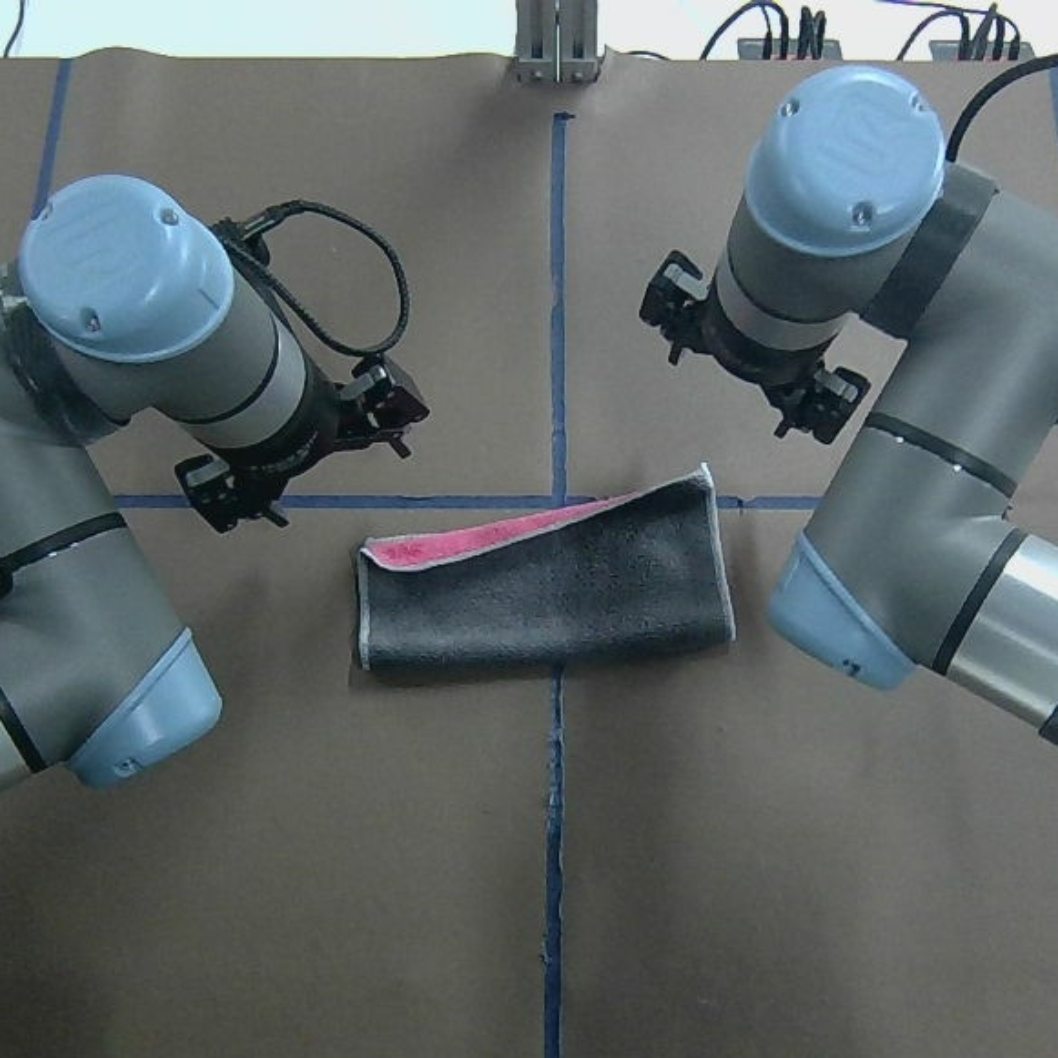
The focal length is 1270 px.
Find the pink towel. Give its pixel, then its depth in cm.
(640, 569), 87.7 cm
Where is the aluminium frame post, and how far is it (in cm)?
(556, 40), 99.2 cm
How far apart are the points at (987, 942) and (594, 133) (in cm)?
68.1
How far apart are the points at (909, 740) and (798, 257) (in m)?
0.371
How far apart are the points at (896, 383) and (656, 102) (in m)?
0.560
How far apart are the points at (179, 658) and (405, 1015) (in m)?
0.294
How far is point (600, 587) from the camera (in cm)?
86.5
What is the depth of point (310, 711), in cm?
84.7
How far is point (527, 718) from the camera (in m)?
0.839
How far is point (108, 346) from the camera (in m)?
0.536
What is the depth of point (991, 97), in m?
1.025
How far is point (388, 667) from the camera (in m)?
0.845
